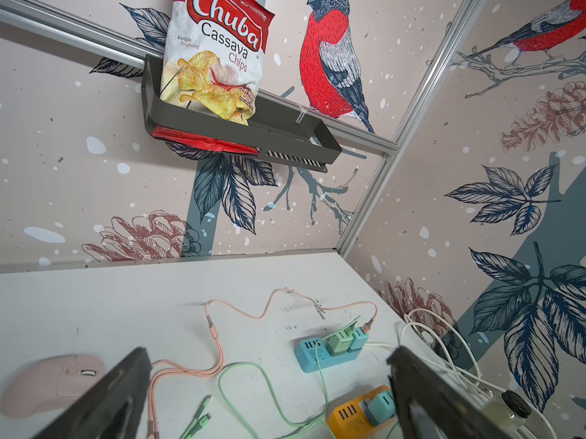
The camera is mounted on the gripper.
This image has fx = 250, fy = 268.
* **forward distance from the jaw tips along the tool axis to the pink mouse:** 0.13 meters
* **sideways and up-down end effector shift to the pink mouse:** Left: 0.28 meters and down: 0.24 meters
